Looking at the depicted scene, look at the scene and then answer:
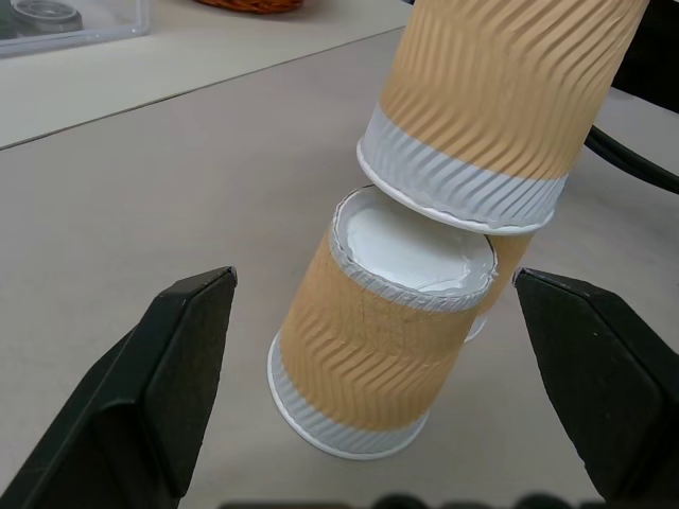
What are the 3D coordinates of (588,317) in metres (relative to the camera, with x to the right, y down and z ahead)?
(0.044, 0.011, 0.075)

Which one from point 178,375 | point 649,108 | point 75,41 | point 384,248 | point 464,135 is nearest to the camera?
point 178,375

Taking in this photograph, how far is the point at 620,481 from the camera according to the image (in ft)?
0.22

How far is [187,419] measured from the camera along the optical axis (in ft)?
0.23

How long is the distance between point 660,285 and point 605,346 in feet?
0.89

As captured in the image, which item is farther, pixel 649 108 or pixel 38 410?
pixel 649 108

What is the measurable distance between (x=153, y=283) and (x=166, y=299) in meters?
0.13

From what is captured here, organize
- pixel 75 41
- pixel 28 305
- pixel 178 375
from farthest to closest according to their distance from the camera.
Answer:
pixel 75 41 → pixel 28 305 → pixel 178 375

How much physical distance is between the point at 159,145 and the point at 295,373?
19.3 cm

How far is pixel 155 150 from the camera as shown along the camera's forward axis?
0.26 m

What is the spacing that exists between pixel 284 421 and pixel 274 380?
0.64 inches

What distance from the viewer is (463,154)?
0.10 m

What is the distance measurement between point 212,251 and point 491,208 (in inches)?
5.78

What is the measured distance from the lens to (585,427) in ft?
0.25

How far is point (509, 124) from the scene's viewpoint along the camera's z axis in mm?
100

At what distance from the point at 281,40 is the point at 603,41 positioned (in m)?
0.42

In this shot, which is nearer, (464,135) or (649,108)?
(464,135)

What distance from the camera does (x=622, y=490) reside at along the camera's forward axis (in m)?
0.07

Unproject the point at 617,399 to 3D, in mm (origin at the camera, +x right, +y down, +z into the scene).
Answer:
(45, 23, 67)

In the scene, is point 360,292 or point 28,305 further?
point 28,305

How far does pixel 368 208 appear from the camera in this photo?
13.5cm

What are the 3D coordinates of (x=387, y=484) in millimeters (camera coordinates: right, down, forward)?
(18, 85, 154)

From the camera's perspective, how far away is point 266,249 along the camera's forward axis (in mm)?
223
